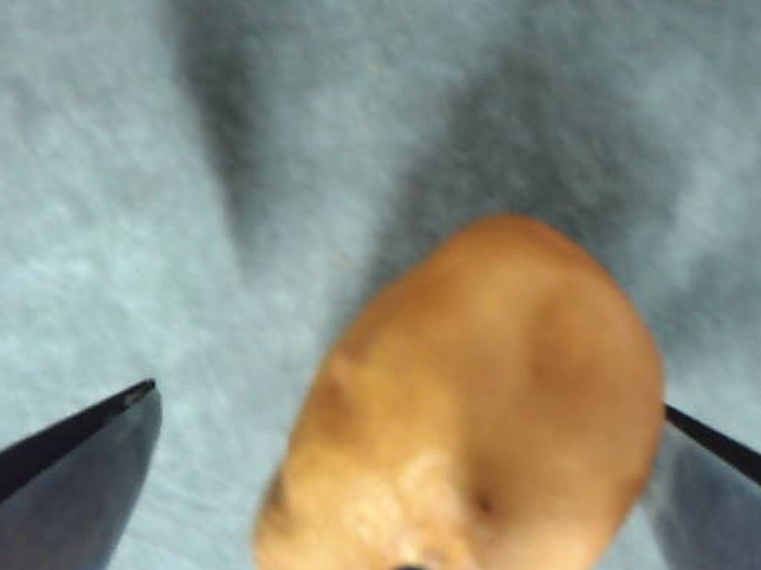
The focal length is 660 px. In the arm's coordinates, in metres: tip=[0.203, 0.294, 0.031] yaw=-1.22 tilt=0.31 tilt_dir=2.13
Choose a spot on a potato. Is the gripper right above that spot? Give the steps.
Potato: pixel (472, 428)
Going straight down, the gripper lands at: (401, 399)
Offset right in the image ≈ 0.019 m
Offset up in the image ≈ 0.021 m, ignoring height (the point only appears below the landing spot because of the viewpoint)
Image right, in the arm's axes = (cos(yaw), sin(yaw)) = (cos(-1.22), sin(-1.22)) = (0.344, -0.939)
Image up, in the arm's axes = (-sin(yaw), cos(yaw)) = (0.939, 0.344)
Move = offset right × image right + offset up × image up = 0.019 × (0.344, -0.939) + 0.021 × (0.939, 0.344) = (0.026, -0.011) m
Goal = tip + move = (0.203, 0.294) + (0.026, -0.011) = (0.229, 0.283) m
Length of the move = √(0.026² + (-0.011)²) = 0.028 m
Lined up (within 0.02 m)? 0.028 ≥ 0.02, so no
